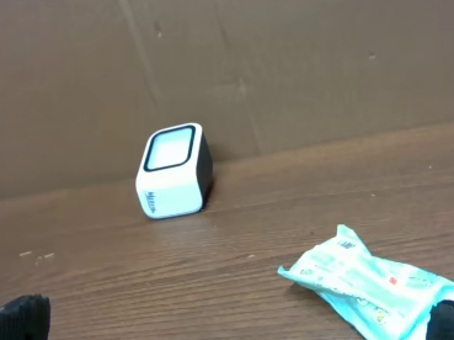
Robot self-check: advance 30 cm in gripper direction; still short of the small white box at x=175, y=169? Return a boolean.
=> True
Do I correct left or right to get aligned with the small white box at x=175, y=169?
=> Aligning the TCP with the small white box at x=175, y=169 requires a shift to the left.
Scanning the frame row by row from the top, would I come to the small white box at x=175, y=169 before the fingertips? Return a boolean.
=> True.
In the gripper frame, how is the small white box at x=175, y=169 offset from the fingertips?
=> In the end effector's own frame, reaching the small white box at x=175, y=169 takes a move of 8.7 cm left, 14.6 cm down and 41.1 cm forward.
